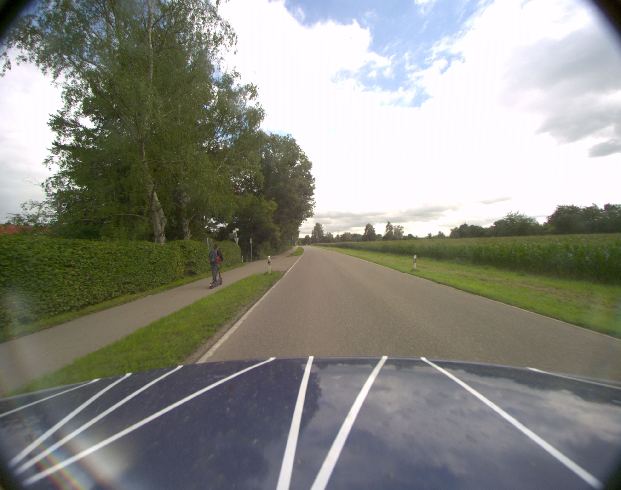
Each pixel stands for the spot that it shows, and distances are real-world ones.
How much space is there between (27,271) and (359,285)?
9658mm

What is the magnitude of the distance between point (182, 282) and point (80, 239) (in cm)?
1678

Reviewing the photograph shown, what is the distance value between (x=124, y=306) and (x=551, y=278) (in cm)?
1893

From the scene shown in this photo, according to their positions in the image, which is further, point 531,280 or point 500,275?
point 500,275

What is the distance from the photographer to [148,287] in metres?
9.67

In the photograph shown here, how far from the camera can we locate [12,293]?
5.23 metres

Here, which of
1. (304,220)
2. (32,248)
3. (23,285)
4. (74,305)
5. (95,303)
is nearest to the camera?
(23,285)

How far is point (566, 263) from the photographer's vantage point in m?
10.4

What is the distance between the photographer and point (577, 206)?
6157 centimetres

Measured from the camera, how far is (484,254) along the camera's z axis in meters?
15.3

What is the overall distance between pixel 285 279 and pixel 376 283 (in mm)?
4370

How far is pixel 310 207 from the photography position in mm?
37981

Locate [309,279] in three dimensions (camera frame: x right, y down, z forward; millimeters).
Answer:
(-87, 1517, 10453)

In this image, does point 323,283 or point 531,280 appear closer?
point 323,283

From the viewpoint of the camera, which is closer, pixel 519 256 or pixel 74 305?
pixel 74 305

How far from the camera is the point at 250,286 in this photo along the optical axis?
30.1ft

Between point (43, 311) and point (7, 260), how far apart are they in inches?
60.4

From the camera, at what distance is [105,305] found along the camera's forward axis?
7.75m

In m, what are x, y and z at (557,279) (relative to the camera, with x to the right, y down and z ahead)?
(11.32, 1.49, 10.06)

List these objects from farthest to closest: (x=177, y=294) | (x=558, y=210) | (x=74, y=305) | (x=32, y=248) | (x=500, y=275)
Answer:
(x=558, y=210) > (x=500, y=275) > (x=177, y=294) > (x=74, y=305) > (x=32, y=248)

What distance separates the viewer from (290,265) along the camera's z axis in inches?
726

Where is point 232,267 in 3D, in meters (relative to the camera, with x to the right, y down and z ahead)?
(-7.05, 1.76, 19.26)

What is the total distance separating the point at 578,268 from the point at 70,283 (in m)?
20.3
